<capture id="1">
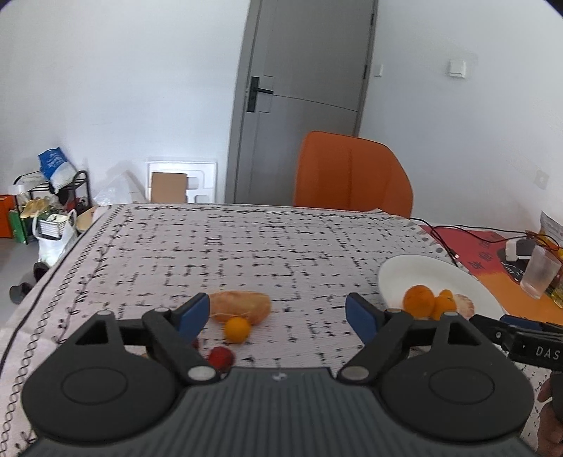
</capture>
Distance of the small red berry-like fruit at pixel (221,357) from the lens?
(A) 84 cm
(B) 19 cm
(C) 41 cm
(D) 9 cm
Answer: B
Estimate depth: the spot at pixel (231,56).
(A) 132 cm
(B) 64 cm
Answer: A
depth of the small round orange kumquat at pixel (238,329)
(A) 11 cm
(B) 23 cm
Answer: B
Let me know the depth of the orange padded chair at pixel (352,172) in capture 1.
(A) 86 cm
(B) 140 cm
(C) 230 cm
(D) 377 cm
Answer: A
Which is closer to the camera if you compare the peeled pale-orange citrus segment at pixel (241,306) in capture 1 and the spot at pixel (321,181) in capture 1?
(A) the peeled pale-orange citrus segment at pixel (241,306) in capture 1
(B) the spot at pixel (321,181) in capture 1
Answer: A
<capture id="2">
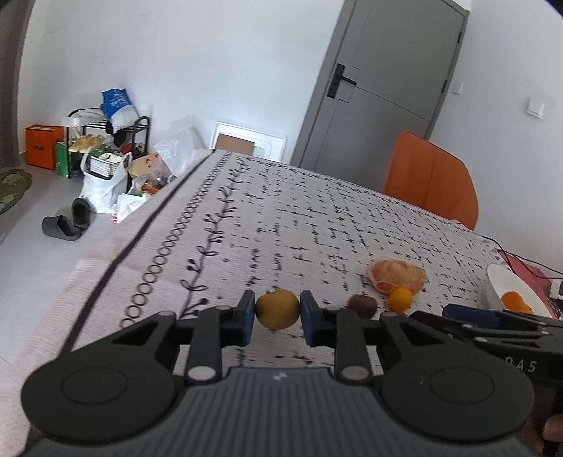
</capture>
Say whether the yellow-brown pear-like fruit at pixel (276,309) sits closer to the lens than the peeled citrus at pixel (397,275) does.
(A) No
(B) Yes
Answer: B
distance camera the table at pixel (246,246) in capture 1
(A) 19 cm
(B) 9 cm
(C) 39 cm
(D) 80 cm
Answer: C
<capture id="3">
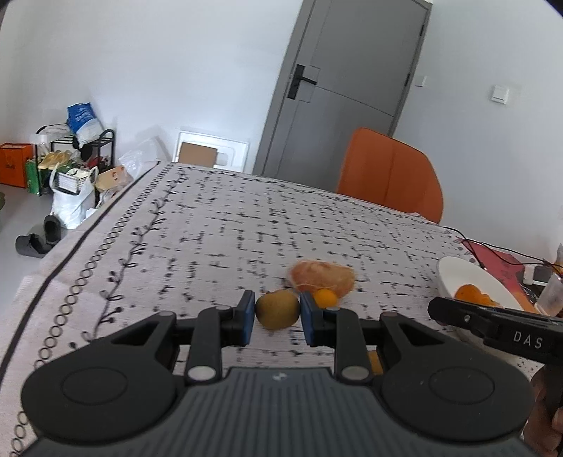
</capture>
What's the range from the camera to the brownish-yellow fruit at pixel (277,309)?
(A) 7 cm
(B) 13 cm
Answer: B
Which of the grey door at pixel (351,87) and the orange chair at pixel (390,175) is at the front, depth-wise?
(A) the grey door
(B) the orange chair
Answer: B
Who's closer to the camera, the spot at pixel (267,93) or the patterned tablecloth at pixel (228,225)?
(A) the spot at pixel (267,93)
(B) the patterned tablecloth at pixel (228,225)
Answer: B
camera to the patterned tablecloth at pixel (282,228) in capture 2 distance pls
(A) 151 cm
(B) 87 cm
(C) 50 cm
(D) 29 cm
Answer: D
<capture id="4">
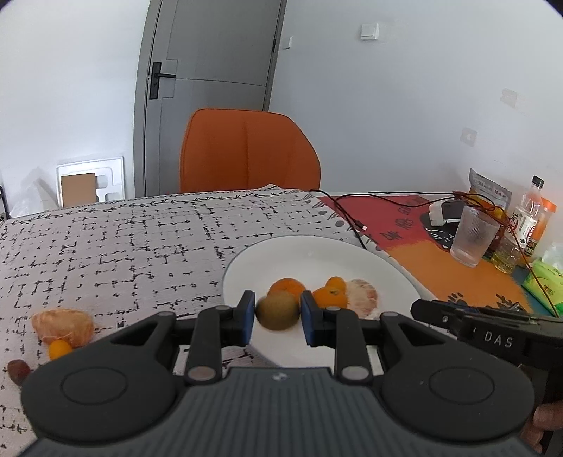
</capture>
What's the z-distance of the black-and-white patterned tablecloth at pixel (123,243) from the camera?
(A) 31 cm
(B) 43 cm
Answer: A
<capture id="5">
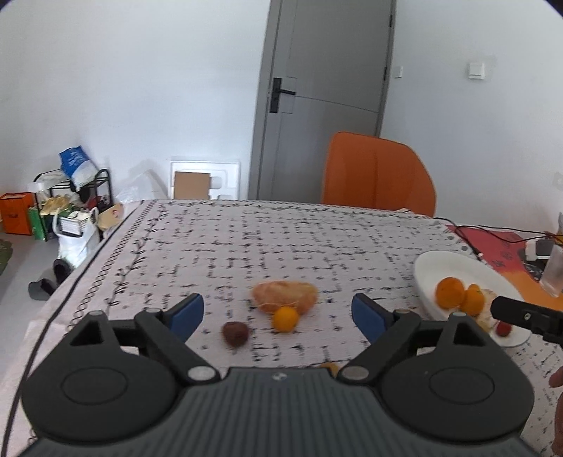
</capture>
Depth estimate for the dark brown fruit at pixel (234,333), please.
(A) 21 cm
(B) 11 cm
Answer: A
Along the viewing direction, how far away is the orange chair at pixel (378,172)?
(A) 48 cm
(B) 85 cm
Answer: B
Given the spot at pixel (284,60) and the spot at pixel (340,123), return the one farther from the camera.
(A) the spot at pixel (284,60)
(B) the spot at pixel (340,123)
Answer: B
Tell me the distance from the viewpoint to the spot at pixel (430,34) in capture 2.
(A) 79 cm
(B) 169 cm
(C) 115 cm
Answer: C
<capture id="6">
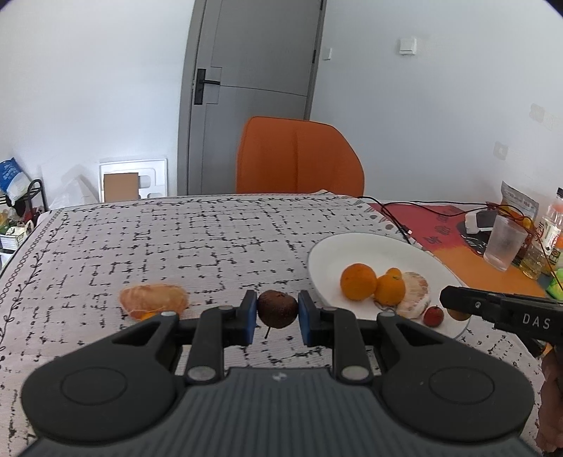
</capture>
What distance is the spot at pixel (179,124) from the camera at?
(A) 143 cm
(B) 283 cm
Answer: A
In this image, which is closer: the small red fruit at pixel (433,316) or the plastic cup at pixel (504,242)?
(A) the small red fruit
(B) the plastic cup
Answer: A
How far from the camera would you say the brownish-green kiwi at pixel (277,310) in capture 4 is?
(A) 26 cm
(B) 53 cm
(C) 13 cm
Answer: C
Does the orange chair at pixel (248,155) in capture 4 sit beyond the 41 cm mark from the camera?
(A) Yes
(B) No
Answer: A
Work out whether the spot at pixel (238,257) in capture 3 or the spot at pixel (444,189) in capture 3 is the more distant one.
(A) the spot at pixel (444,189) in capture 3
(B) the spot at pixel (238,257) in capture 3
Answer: A
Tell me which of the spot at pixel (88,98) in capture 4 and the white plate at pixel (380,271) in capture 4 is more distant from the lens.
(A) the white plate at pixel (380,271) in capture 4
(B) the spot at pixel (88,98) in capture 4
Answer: B
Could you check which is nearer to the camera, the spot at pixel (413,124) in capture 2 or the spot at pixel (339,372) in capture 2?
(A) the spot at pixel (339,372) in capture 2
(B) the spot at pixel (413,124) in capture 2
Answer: A
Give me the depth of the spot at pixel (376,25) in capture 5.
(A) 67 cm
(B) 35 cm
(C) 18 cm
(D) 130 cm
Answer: D
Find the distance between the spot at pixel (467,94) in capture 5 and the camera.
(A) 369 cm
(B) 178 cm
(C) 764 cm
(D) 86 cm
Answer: D
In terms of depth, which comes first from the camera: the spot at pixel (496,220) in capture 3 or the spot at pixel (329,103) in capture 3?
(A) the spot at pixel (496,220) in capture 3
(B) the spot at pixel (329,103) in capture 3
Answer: A
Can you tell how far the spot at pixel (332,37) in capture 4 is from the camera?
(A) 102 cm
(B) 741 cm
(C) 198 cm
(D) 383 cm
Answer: A
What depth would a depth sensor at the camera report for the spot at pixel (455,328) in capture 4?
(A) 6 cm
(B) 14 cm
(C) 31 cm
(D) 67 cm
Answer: B
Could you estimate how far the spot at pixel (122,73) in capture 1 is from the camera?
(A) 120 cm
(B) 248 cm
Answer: A
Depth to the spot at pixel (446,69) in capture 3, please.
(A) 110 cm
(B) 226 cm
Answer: A
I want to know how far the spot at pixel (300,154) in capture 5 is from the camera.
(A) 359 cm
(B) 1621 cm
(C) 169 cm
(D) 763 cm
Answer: C
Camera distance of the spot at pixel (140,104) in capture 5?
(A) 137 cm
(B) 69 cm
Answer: A
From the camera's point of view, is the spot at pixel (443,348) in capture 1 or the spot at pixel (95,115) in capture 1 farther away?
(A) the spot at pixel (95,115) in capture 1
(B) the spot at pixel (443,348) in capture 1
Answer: A
